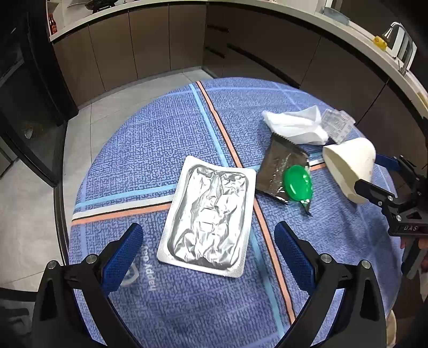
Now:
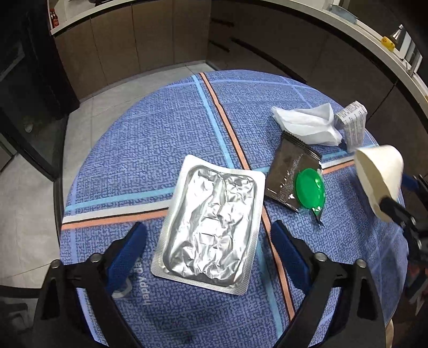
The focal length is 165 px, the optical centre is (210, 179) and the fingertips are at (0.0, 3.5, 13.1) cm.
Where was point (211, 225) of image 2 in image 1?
[209, 214]
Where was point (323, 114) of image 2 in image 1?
[310, 116]
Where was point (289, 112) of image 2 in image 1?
[278, 115]
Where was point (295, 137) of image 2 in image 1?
[283, 138]
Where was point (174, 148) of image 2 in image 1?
[175, 151]
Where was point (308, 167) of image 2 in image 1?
[296, 164]
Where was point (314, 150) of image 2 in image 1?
[302, 149]
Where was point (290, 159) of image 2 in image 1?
[279, 157]
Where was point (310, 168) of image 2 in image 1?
[298, 165]
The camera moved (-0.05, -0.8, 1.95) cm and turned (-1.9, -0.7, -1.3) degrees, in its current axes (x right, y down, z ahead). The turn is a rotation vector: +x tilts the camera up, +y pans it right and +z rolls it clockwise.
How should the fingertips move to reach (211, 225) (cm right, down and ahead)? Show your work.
In image 1: (209, 214)
Lens distortion: small
With the camera's turn undone = (209, 214) rotated by (1.9, 0.7, 1.3) degrees = (210, 208)
Disparity in y = 208 − 225 = -17 px
Pixels from centre = 208 − 179 = 29 px
Depth = (focal length × move down − pixels from centre × move ahead) / disparity = (165 × (-0.8) − 29 × 1.95) / (-17) = (-132 − 56.55) / (-17) = -188.55 / (-17) = 11.1 cm
Right of the camera = (x − centre x) × depth / focal length = (211 − 210) × 11.1 / 165 = 0.1 cm
Down from the camera = (y − centre y) × depth / focal length = (225 − 179) × 11.1 / 165 = 3.1 cm
Offset = (right, down, depth) − fingertips = (0.1, 3.1, 11.1) − (0.0, 3.5, 13.1) = (0.1, -0.4, -2.0) cm
Between the fingers? yes
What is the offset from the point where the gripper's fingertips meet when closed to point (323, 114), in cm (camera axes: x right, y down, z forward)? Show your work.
In image 1: (310, 116)
Lens distortion: too large to triangulate
Depth by eye ≈ 14.9 cm
Right of the camera ≈ 13.2 cm
Down from the camera ≈ -7.5 cm
Offset = (right, down, depth) − fingertips = (13.2, -7.5, 14.9) − (0.0, 3.5, 13.1) = (13.2, -11.0, 1.8) cm
Between the fingers? no
